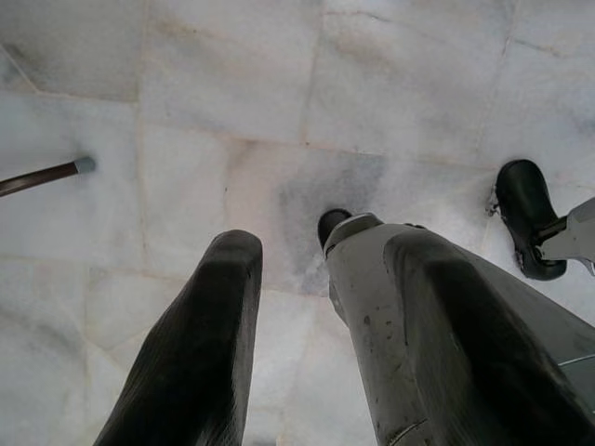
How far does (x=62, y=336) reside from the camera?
70.1cm

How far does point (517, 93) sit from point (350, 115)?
0.844ft

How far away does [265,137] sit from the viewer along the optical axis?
61.1 centimetres

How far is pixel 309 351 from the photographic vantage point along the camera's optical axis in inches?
26.44

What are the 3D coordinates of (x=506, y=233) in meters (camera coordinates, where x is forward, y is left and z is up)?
(0.627, -0.337, -0.019)

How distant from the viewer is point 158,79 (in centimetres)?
60.5

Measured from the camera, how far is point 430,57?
0.58 m

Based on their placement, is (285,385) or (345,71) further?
(285,385)

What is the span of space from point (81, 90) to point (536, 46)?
0.72m

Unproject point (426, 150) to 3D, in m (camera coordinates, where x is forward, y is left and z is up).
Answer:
(0.602, -0.197, 0.114)

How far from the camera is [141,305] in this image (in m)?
0.68

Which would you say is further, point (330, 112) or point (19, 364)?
point (19, 364)

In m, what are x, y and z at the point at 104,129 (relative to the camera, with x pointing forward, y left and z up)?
(0.624, 0.325, 0.153)

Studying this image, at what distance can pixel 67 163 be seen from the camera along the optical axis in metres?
0.60

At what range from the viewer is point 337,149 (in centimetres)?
60.8

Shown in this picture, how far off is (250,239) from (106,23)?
66.4 cm

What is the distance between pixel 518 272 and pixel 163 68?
67.2 centimetres

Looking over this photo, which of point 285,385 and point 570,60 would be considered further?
point 285,385

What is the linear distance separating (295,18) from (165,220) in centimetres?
38.6

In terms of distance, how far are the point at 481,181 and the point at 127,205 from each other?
0.58 meters

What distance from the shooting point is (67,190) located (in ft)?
2.12
